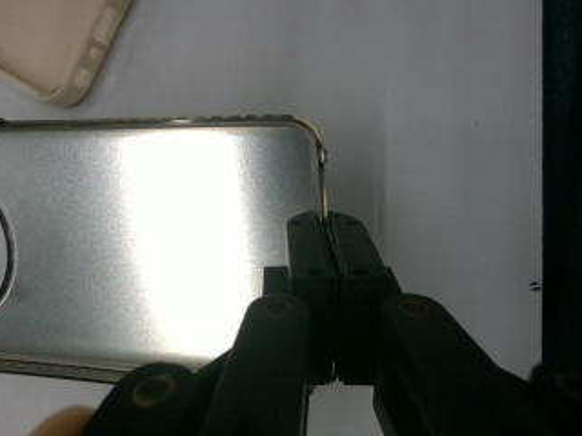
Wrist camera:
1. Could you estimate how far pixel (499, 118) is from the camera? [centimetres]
12.3 cm
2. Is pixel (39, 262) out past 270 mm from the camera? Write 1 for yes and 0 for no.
0
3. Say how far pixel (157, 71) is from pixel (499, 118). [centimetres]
12.8 cm
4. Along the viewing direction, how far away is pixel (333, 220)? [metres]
0.098 m
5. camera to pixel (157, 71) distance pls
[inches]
6.3 in
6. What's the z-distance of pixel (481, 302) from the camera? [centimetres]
12.4 cm
